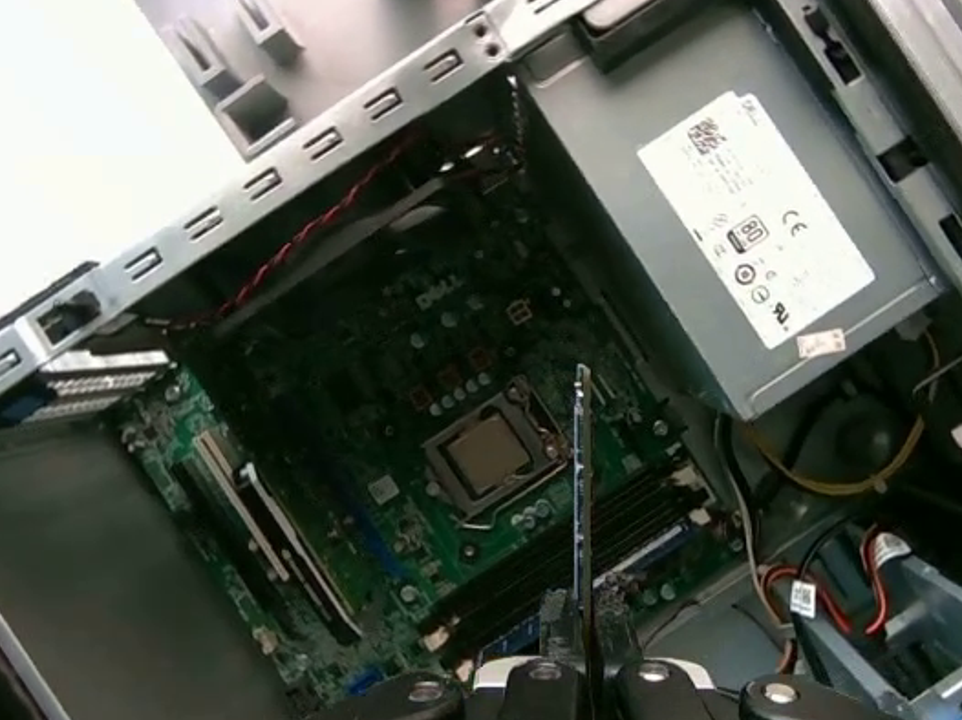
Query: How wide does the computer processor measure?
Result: 2.6 in
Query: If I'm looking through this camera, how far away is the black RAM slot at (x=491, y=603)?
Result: 14.6 in
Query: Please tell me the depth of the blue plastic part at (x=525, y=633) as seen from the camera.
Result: 14.3 in
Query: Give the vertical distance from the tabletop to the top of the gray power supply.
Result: 6.1 in
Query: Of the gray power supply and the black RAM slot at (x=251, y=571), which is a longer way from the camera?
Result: the black RAM slot
